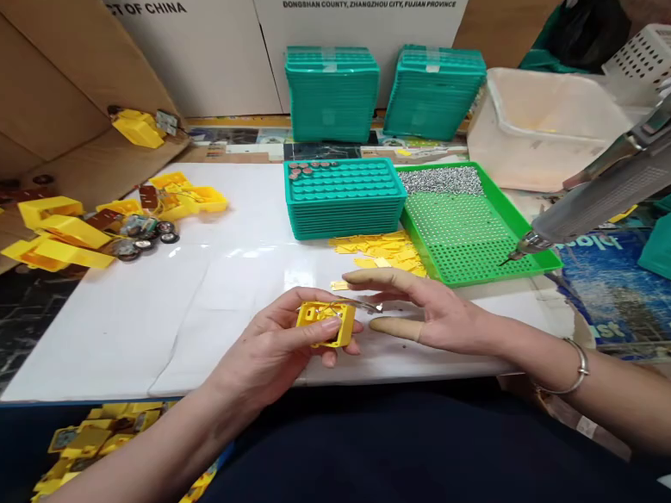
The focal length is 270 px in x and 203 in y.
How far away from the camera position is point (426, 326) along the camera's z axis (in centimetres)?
20.6

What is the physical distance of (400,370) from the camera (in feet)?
0.842

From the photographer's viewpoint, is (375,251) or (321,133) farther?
(321,133)

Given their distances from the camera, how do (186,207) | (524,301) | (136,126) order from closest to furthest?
(524,301) → (186,207) → (136,126)

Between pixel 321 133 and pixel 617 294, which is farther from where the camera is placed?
pixel 321 133

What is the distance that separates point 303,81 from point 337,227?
28.0 cm

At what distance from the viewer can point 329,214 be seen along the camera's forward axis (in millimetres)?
321

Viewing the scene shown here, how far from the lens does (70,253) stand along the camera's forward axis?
0.312m

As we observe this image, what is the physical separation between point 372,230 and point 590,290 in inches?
11.21

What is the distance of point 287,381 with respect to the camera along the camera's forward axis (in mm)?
213

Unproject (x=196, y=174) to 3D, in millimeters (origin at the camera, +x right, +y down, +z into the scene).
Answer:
(-210, -155, 447)

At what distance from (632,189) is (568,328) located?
0.228 m

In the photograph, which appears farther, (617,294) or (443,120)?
(443,120)

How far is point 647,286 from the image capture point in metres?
0.302

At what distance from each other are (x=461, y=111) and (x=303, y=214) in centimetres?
36.7

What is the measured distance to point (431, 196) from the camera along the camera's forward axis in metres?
0.386

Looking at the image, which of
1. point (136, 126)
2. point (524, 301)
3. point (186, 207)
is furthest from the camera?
point (136, 126)

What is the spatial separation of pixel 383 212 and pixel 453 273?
4.96 inches

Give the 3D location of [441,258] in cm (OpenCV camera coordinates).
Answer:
(13.2, 1.2, 32.2)

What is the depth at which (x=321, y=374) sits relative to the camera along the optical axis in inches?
10.10

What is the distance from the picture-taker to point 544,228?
196 mm

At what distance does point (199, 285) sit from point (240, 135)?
0.368 meters

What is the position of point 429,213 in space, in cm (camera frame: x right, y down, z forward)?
(13.2, -6.9, 36.8)
